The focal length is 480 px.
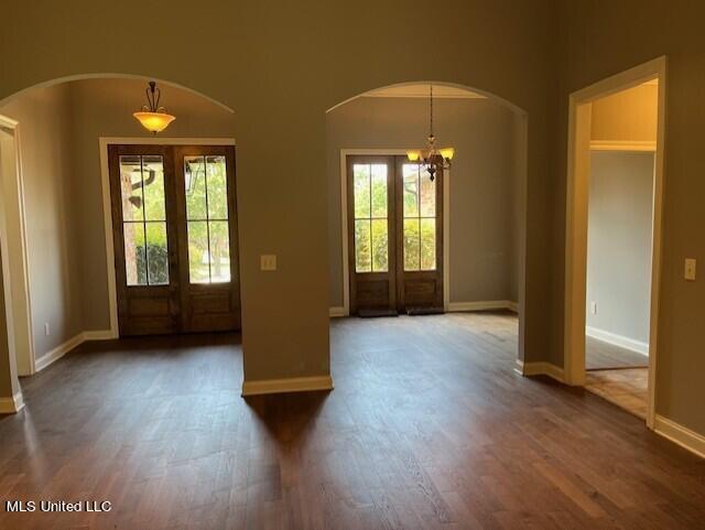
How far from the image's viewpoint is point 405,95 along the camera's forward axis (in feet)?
23.8

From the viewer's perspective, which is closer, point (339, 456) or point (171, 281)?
point (339, 456)

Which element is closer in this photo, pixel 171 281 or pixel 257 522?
pixel 257 522

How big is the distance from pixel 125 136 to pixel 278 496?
514cm

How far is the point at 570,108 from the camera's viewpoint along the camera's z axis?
4047 millimetres

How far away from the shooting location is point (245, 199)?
388 cm

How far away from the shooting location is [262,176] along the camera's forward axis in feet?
12.8

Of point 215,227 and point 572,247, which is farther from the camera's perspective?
point 215,227

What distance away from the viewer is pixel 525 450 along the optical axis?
299 centimetres

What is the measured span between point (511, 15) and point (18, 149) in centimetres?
470

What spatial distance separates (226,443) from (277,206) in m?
1.84

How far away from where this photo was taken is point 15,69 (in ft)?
11.5

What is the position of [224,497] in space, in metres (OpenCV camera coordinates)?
(-0.67, 1.21, 2.51)

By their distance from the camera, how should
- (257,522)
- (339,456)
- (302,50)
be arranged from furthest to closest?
(302,50)
(339,456)
(257,522)

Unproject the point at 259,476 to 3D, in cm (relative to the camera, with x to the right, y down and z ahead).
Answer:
(-52, 119, 272)

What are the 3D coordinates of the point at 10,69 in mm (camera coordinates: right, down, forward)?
(-2490, -1419, 3508)

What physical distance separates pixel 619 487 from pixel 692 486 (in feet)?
1.25

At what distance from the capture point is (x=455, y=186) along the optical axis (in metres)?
7.58

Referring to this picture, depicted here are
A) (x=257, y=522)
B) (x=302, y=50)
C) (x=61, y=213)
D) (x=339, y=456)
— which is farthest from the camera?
(x=61, y=213)

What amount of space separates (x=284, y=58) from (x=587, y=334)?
4651 millimetres

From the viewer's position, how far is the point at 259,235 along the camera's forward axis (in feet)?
12.9

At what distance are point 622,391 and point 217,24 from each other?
4.39 m

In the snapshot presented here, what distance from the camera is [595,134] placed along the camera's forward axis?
4.42 metres
